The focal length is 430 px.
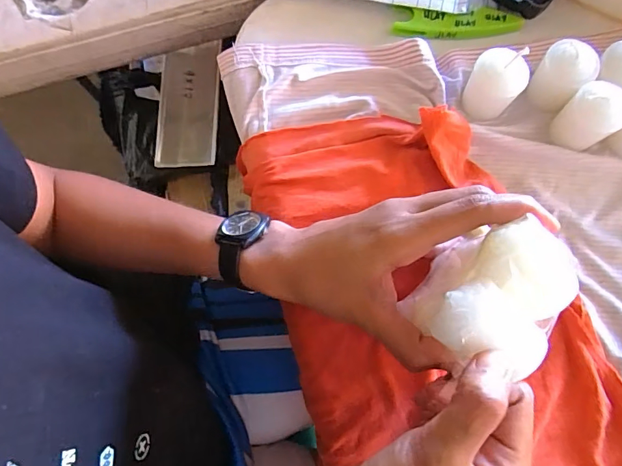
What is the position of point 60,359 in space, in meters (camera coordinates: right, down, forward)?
(-0.128, 0.064, 0.219)

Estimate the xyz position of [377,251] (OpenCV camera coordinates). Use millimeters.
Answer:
(36, 10, 228)

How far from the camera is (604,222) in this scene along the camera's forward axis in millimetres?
314

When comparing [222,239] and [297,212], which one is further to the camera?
[297,212]

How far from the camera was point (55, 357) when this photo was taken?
0.710 ft

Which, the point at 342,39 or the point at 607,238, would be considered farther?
the point at 342,39

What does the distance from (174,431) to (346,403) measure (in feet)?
0.459

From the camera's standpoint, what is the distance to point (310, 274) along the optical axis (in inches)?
9.89

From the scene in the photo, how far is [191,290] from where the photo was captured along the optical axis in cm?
47.4

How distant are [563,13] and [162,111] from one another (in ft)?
2.108

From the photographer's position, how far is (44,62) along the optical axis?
1.261 feet

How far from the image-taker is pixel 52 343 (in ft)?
0.711

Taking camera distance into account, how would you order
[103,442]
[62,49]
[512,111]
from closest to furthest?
[103,442]
[512,111]
[62,49]

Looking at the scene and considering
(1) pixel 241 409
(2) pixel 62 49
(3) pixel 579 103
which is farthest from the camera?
(1) pixel 241 409

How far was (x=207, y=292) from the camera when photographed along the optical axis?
47.3cm

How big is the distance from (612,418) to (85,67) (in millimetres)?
502

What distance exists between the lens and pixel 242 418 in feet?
1.412

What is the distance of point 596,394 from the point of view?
272mm

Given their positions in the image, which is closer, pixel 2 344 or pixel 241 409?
pixel 2 344

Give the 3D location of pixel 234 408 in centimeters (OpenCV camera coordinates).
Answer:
(-7.7, 17.7, 42.9)

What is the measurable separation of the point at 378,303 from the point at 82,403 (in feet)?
0.558

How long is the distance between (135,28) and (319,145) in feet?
0.660

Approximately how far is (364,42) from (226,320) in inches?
11.86
